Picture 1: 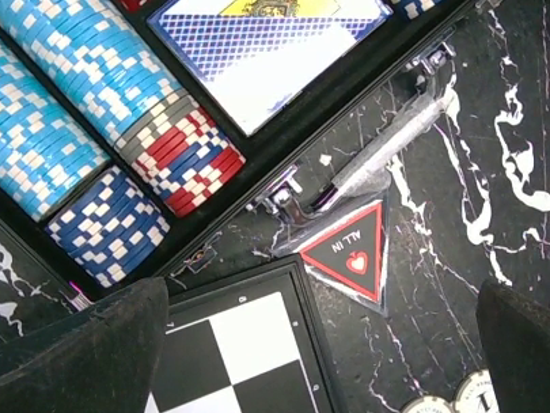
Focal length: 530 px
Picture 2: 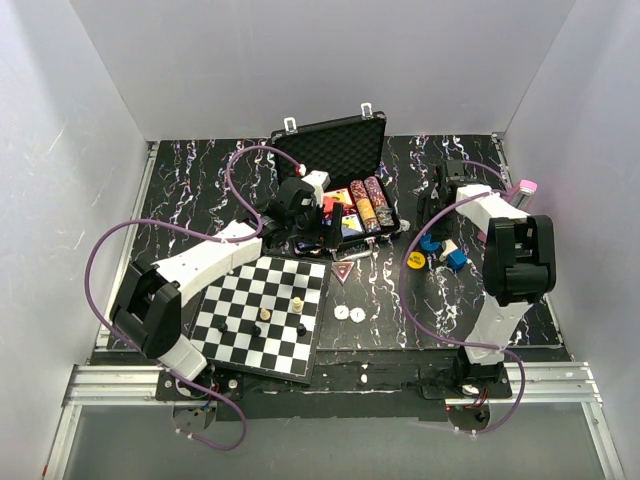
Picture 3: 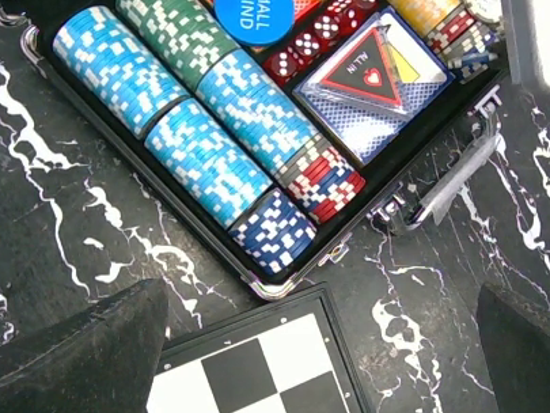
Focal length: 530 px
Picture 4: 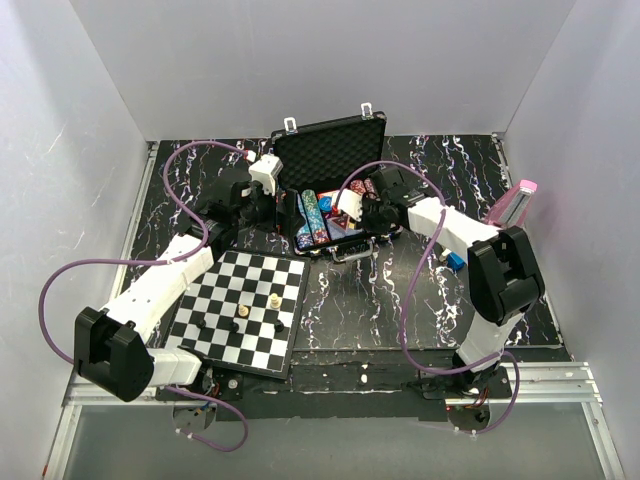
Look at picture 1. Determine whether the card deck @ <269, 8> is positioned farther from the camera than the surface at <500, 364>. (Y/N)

Y.

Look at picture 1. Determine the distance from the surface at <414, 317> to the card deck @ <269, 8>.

It comes to 18 centimeters.

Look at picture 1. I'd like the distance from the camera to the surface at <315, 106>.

That's 24 centimeters.

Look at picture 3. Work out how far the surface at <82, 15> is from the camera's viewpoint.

Somewhere near 30 centimeters.

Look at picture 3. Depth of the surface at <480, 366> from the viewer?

It's roughly 35 centimeters from the lens.

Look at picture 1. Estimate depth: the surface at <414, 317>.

Roughly 30 centimeters.

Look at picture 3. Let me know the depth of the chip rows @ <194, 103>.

Close to 31 centimeters.

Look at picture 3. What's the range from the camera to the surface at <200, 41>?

Looks like 31 centimeters.

